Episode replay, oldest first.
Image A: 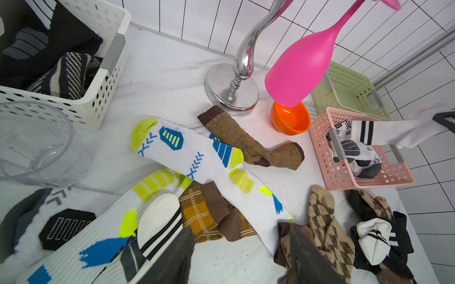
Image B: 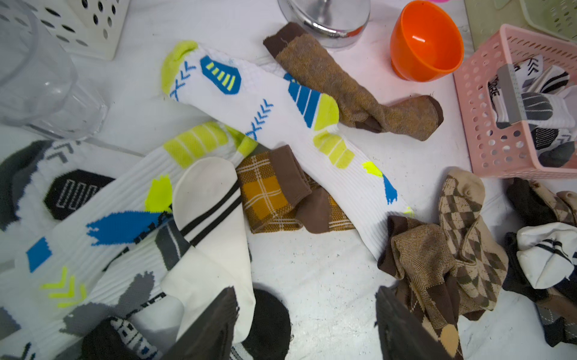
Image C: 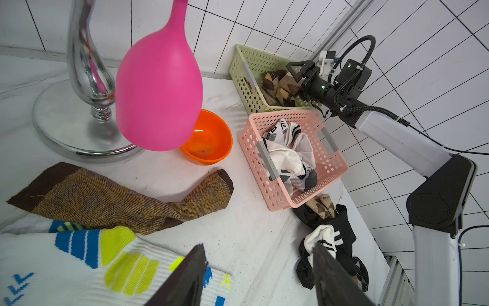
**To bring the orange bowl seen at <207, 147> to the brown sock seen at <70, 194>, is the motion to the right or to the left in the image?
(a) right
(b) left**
b

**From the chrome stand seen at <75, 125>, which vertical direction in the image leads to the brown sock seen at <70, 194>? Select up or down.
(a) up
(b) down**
b

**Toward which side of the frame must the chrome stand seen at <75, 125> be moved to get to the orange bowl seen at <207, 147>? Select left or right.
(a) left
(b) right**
b

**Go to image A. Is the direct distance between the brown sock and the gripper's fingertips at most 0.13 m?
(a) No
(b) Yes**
a

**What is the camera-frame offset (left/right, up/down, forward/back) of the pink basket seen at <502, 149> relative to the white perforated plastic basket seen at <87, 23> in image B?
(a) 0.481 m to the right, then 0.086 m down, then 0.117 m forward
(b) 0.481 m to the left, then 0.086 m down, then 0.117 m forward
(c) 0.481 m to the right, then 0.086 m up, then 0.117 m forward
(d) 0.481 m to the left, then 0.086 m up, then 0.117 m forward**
a

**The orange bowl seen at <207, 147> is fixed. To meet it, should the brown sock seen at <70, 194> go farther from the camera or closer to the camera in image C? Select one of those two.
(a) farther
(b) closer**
a

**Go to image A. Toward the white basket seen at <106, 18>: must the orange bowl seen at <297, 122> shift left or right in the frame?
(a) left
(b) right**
a

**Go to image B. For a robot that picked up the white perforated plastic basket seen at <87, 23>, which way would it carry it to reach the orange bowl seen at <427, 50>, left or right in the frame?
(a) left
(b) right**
b

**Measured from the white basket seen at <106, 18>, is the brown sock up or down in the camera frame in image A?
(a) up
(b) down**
b

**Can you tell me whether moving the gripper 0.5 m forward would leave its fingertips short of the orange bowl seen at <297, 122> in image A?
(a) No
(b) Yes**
a

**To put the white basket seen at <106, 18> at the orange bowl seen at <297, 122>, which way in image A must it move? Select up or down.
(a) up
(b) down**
b

